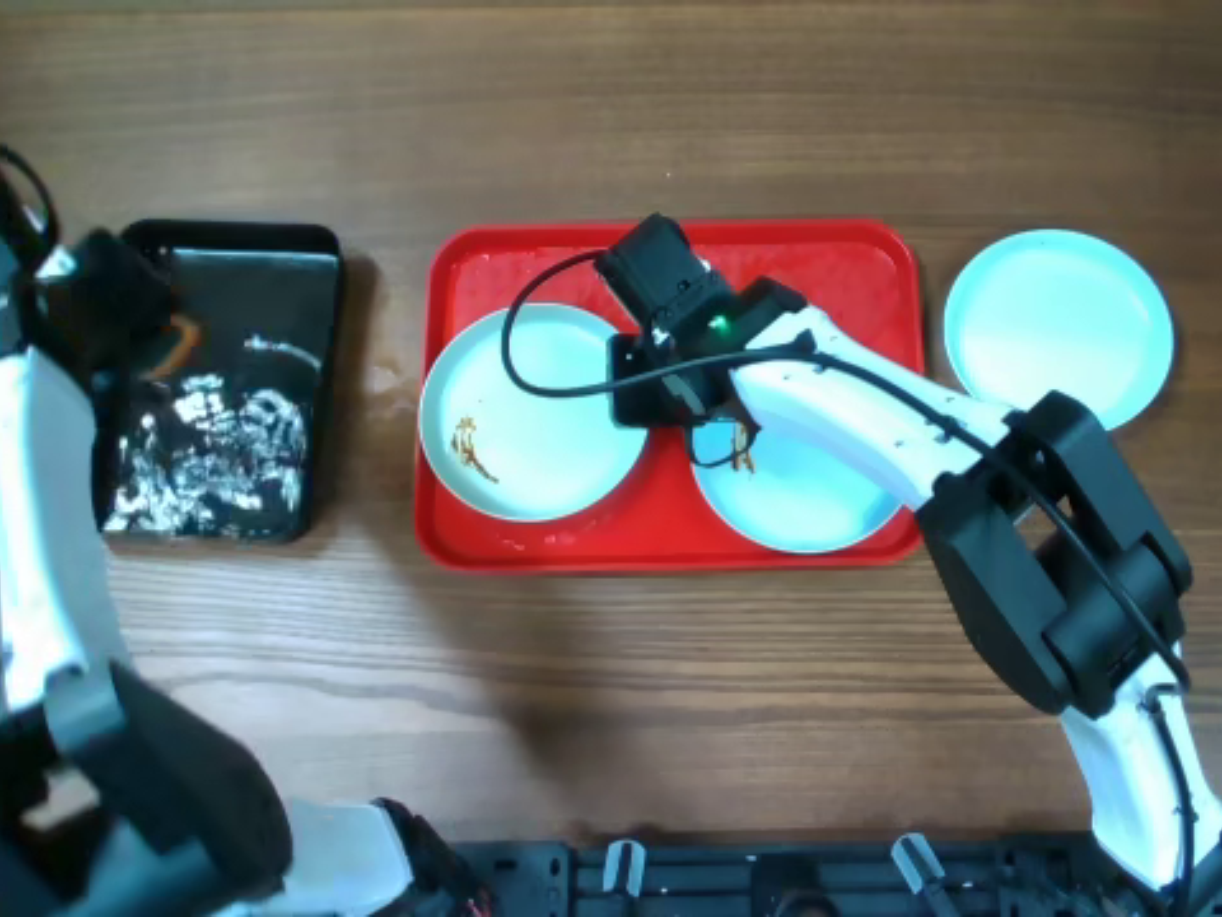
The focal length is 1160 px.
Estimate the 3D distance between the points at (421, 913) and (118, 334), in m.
0.396
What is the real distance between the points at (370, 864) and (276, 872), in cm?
16.0
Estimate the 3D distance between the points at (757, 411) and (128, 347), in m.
0.386
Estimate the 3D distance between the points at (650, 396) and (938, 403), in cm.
29.6
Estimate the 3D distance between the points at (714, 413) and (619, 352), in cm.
8.2
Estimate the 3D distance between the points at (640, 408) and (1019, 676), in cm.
37.8
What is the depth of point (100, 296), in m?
0.665
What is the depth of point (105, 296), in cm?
67.3
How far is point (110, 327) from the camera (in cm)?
65.9
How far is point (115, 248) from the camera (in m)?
0.697
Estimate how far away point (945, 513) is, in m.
0.503
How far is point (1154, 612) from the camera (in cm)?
53.5
